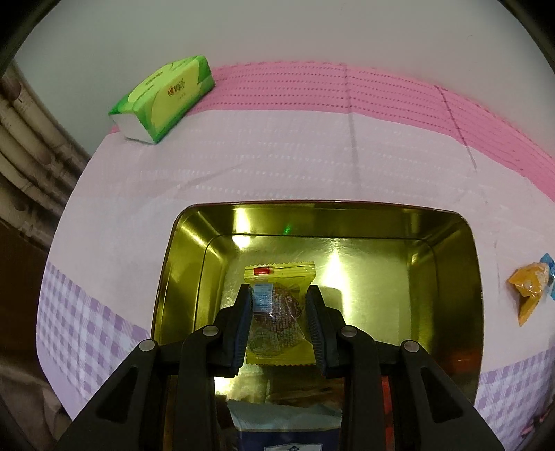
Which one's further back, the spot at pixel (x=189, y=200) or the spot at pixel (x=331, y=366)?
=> the spot at pixel (x=189, y=200)
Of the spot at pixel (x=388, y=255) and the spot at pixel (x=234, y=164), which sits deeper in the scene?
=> the spot at pixel (x=234, y=164)
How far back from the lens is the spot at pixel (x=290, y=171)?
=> approx. 0.175 meters
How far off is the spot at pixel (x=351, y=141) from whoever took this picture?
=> approx. 0.181 meters
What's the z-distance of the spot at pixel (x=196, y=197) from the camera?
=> approx. 0.177 meters
